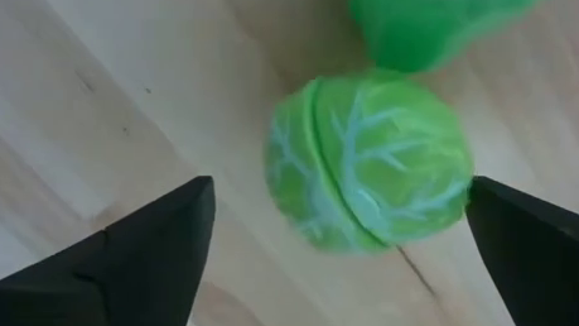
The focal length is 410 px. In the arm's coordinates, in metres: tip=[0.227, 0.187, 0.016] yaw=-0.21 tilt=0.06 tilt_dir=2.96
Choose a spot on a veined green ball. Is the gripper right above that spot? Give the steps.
Veined green ball: at (368, 178)
Spot straight below the gripper: (354, 193)
Gap right in the image: about 0.002 m
Gap up in the image: about 0.014 m
Image right, in the arm's axes = (cos(yaw), sin(yaw)) = (cos(-0.21), sin(-0.21)) = (0.978, -0.208)
Image up, in the arm's axes = (-sin(yaw), cos(yaw)) = (0.208, 0.978)
Move = gap right * image right + gap up * image up = 0.002 * (0.978, -0.208) + 0.014 * (0.208, 0.978) = (0.005, 0.013) m
New position = tip + move = (0.227, 0.187) + (0.005, 0.013) = (0.232, 0.200) m
Length of the move = sqrt(0.005^2 + 0.013^2) = 0.014 m
Lined up (within 0.02 m)? 0.014 < 0.02, so yes
